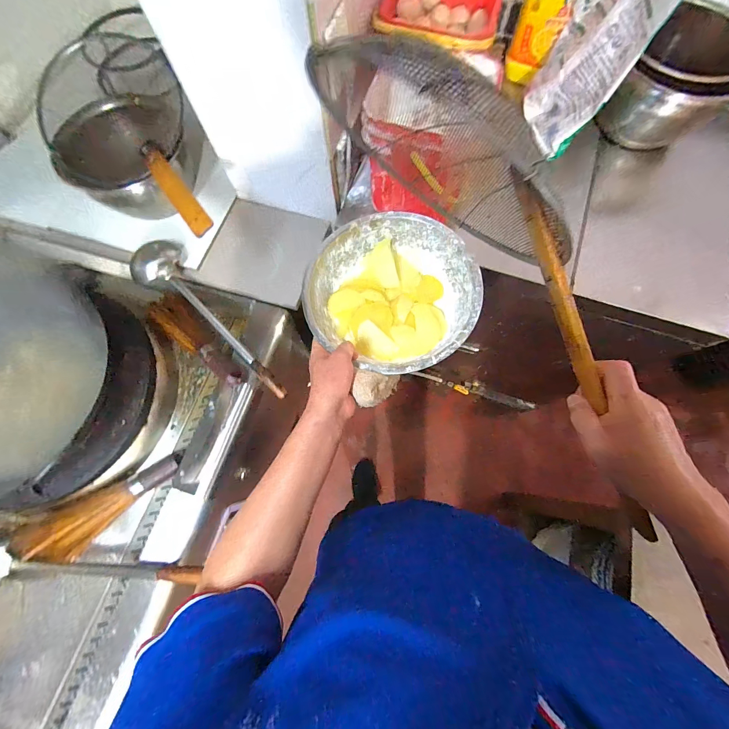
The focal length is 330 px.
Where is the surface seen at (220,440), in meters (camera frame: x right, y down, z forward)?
(-0.298, 0.157, 0.682)

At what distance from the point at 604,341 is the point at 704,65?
61.3 centimetres

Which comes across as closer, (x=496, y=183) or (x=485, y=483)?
(x=496, y=183)

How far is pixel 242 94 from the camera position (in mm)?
605

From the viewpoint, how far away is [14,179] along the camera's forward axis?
0.840 m

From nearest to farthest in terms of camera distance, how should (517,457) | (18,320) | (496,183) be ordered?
(496,183) → (18,320) → (517,457)

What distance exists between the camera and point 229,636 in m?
0.282

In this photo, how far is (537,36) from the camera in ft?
2.439

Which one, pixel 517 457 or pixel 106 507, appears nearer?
pixel 106 507

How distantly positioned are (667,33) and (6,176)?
1.598m

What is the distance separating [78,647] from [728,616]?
0.990 m

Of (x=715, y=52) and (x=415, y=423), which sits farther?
(x=415, y=423)

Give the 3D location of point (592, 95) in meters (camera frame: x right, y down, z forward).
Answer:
(0.437, -0.516, 0.631)

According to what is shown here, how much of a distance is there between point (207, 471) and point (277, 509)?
37.7 centimetres

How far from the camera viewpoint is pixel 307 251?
77.1 centimetres

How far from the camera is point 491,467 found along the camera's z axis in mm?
1558

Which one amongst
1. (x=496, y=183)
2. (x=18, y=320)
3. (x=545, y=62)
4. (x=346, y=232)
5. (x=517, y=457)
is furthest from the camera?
(x=517, y=457)

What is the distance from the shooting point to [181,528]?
642 mm

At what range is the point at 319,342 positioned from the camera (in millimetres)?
483

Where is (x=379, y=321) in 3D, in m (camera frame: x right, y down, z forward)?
(0.025, -0.068, 0.528)

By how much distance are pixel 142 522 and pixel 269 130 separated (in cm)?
84.5

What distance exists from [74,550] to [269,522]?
589 millimetres

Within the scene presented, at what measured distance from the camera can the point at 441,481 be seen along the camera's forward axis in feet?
5.072
